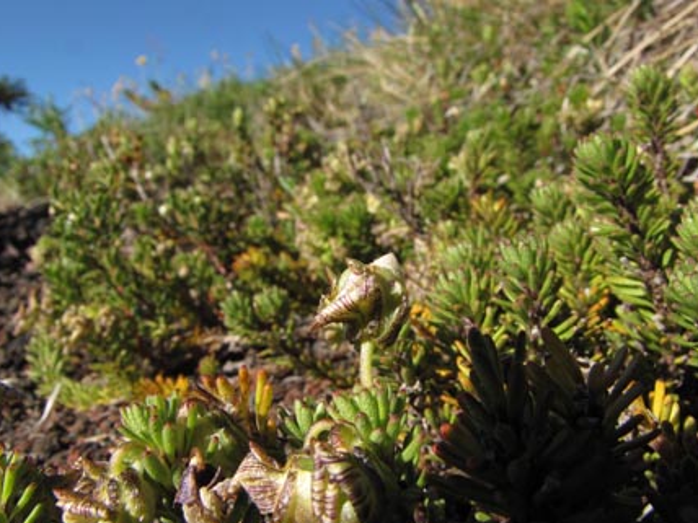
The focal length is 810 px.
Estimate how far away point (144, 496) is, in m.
0.154
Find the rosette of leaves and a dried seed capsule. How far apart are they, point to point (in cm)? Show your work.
Rosette of leaves: pixel (547, 461), depth ≈ 14.0 cm
Dried seed capsule: pixel (367, 300), depth ≈ 15.5 cm
Difference across the image ≈ 4.1 cm
Depth difference = 15.5 - 14.0 = 1.5 cm
Straight-line distance = sqrt(difference across the image^2 + depth difference^2) = sqrt(4.1^2 + 1.5^2) = 4.4 cm
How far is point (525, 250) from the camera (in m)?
0.193
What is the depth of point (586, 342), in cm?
21.8
